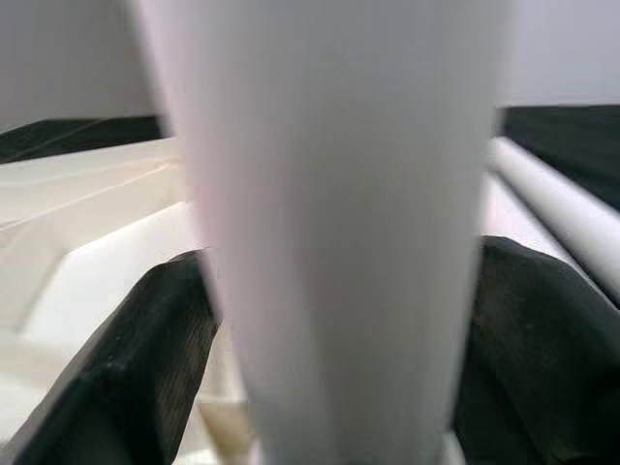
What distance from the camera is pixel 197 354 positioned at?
0.072m

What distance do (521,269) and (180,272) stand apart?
6.3 cm

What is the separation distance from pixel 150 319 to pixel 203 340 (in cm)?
1.4

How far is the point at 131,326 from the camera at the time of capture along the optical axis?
62 mm

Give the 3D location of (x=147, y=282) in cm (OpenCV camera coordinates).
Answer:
(-3.0, 1.0, 7.2)

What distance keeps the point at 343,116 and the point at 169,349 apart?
4.6 cm

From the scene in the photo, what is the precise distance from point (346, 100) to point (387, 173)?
1.2cm

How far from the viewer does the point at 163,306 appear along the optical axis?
66mm

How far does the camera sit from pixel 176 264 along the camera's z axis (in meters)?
0.079

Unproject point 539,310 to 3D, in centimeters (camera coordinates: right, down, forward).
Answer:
(3.8, 1.4, 6.4)

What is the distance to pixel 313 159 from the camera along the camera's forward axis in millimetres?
53

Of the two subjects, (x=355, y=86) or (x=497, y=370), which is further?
(x=497, y=370)

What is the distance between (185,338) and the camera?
0.068 metres

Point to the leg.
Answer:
(329, 195)

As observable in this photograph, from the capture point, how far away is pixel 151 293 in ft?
0.226

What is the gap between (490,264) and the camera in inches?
2.92
